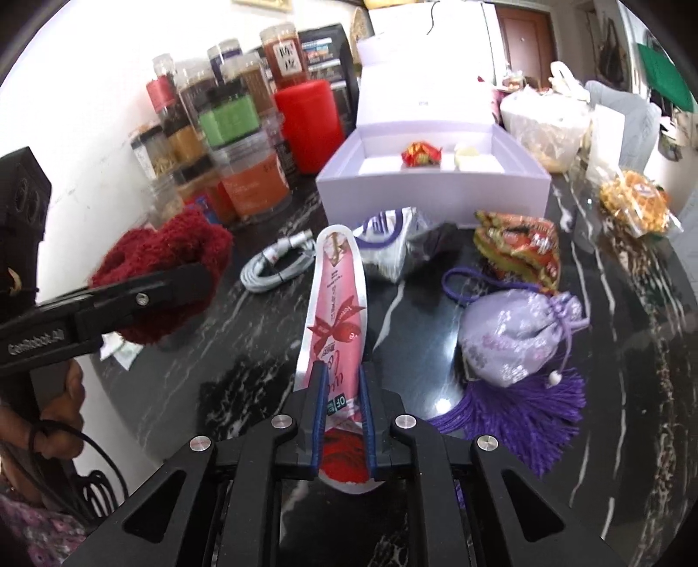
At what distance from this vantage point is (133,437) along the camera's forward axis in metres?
0.15

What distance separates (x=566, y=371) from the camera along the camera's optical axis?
4.68 inches

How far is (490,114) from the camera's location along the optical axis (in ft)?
0.99

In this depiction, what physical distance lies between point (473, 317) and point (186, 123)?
454 mm

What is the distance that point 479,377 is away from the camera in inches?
4.80

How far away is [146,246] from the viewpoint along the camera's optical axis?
10.5cm

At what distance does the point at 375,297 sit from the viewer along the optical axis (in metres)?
0.20

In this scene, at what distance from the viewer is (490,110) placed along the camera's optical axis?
303 millimetres

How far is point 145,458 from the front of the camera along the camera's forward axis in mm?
140

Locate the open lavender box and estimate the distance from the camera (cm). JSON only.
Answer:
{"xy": [432, 192], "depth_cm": 21.5}

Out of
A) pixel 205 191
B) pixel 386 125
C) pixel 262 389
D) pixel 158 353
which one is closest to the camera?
pixel 262 389

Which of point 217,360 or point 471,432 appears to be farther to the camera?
point 217,360

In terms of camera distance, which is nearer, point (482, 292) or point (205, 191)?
point (482, 292)

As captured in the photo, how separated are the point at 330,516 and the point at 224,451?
0.08 m

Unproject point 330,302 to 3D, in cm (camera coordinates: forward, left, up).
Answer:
(14.0, 0.7, -0.2)

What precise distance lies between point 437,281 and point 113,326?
0.20m

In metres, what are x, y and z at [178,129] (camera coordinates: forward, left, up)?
(0.302, 0.258, 0.265)

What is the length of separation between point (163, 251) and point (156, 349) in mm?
171
